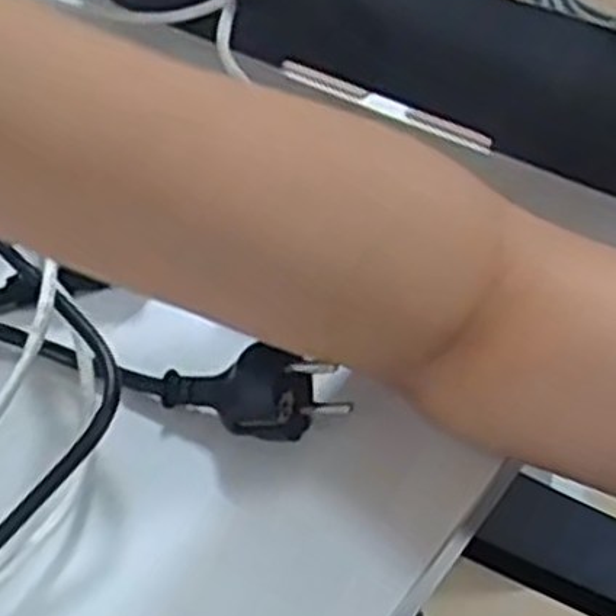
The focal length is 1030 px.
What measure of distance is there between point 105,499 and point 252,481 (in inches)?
1.98

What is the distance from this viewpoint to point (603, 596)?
0.50 meters

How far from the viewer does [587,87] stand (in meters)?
0.43

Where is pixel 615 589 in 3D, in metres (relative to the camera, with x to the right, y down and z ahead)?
(0.149, 0.136, 0.494)

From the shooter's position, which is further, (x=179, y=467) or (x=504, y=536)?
(x=504, y=536)

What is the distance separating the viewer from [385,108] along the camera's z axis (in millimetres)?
484

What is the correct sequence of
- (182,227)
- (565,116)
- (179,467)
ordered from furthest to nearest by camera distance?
(565,116) → (179,467) → (182,227)

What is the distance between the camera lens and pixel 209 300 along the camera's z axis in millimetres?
296

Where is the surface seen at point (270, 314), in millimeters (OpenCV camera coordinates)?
(-11, 2, 307)

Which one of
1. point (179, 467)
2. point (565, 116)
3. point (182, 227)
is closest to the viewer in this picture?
point (182, 227)

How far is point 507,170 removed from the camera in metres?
0.46

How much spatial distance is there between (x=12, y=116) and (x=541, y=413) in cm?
17.6

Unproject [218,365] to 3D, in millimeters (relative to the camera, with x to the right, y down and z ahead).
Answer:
(-32, 21, 369)

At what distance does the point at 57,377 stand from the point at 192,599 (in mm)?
106

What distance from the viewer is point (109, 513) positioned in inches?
13.55

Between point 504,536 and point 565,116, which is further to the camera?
point 504,536

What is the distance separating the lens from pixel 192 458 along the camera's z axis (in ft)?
1.17

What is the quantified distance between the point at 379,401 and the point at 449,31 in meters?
0.17

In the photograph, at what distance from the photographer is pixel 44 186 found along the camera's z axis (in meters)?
0.24

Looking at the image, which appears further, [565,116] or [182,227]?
[565,116]

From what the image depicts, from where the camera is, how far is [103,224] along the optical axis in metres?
0.26

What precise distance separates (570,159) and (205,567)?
237 mm
